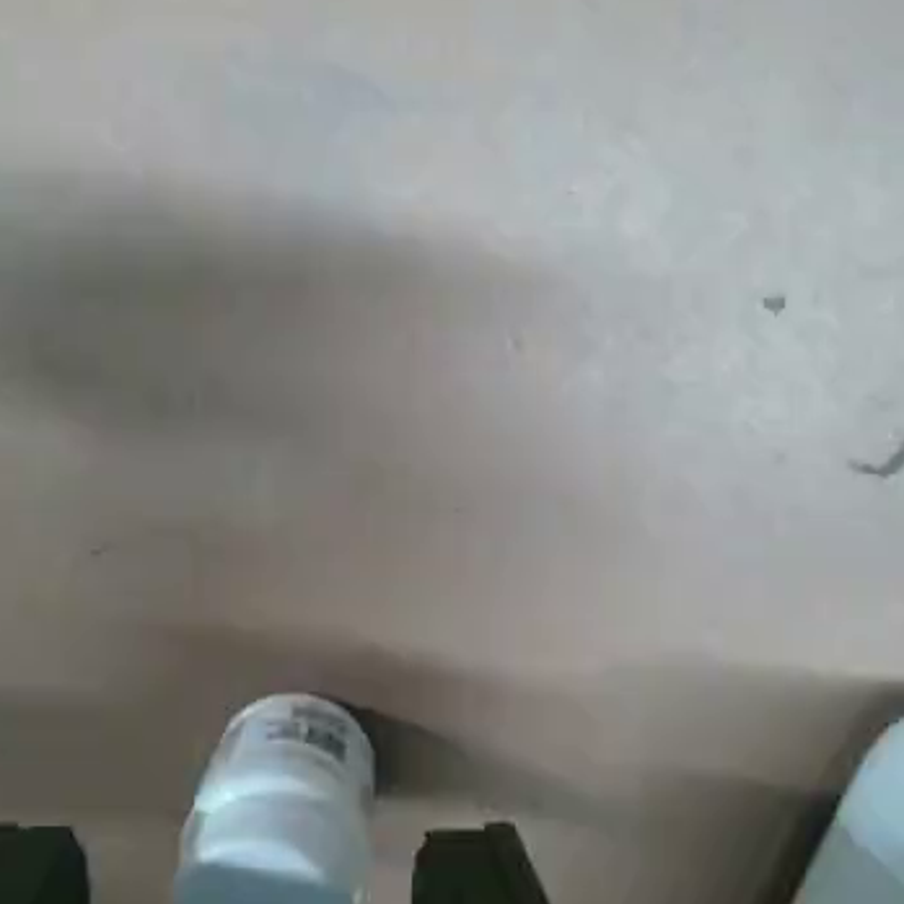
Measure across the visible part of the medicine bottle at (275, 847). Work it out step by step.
Physical size: about 3.0 cm
Endpoints: (183, 835), (368, 861)
Size in the image = sqrt((368 - 183)^2 + (861 - 835)^2) = 187 px
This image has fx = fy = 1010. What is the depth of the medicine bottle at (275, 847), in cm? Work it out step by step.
Depth = focal length * physical size / size in the image = 1010 * 3.0 / 187 = 16.2 cm
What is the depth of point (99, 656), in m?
0.208
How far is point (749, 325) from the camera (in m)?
0.181
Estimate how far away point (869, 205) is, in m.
0.174
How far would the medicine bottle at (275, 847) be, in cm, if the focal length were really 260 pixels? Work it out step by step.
Depth = focal length * physical size / size in the image = 260 * 3.0 / 187 = 4.2 cm
